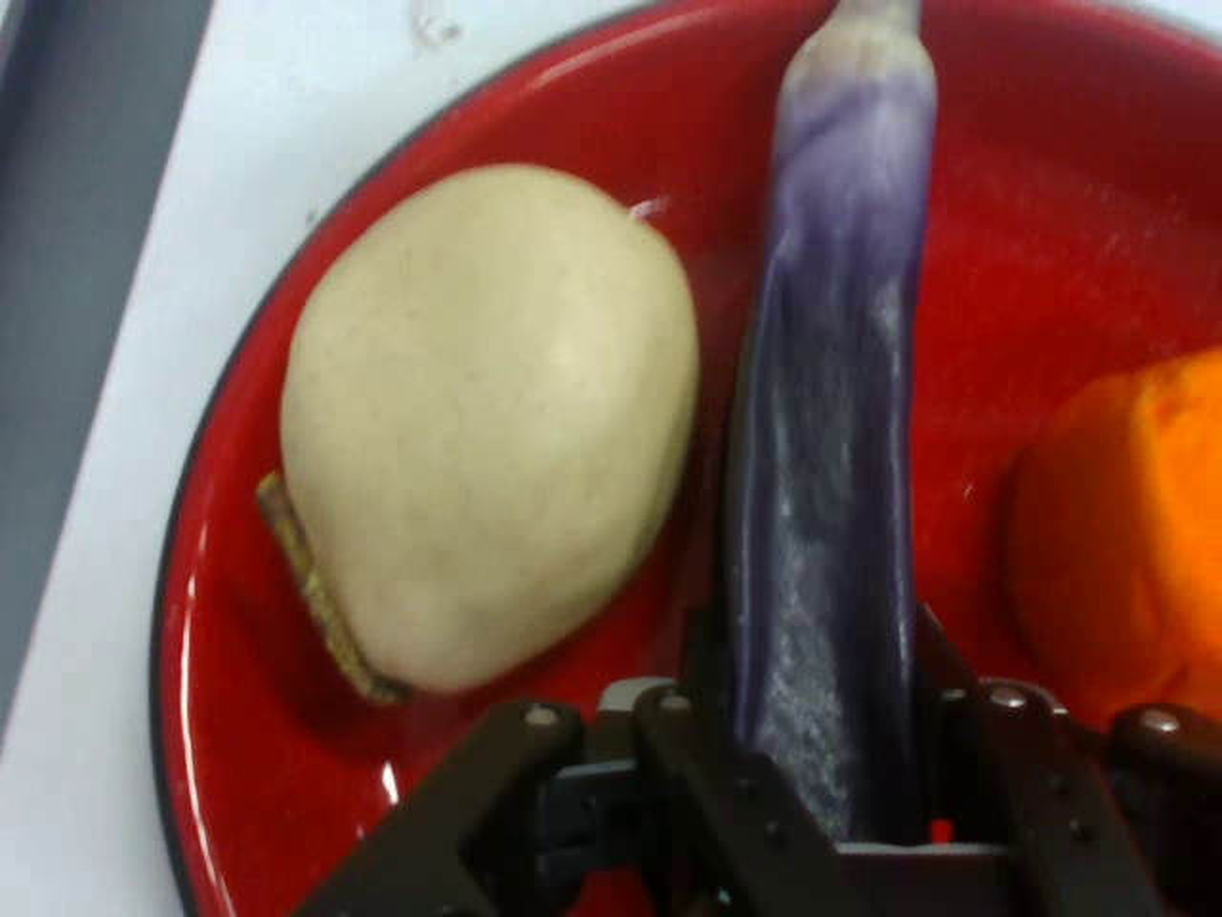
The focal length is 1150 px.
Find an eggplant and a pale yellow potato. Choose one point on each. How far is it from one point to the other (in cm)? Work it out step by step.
Eggplant: at (829, 383), depth ≈ 16.9 cm
Pale yellow potato: at (493, 419), depth ≈ 18.3 cm
Difference across the image ≈ 5.1 cm
Depth difference = 18.3 - 16.9 = 1.4 cm
Straight-line distance = sqrt(difference across the image^2 + depth difference^2) = sqrt(5.1^2 + 1.4^2) = 5.3 cm
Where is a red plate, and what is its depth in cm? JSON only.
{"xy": [1070, 172], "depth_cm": 23.7}
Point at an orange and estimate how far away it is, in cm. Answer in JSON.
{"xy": [1127, 537], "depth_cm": 17.8}
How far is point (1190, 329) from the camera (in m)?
0.230
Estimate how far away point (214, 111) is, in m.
0.287
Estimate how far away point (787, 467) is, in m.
0.166
